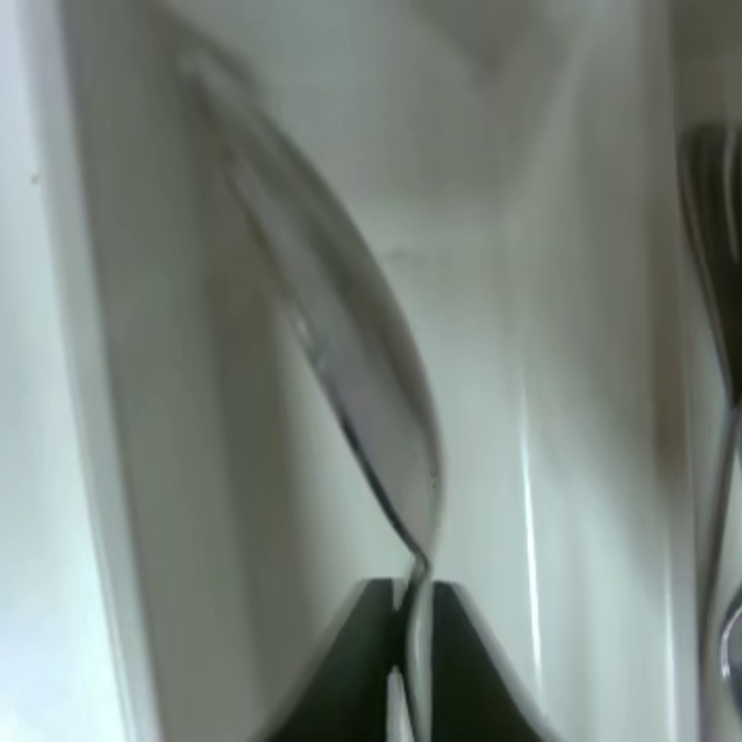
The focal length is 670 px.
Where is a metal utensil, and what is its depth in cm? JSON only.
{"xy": [349, 320], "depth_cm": 14.6}
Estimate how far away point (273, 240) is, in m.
0.139
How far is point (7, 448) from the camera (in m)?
0.148
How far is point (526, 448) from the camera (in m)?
0.164
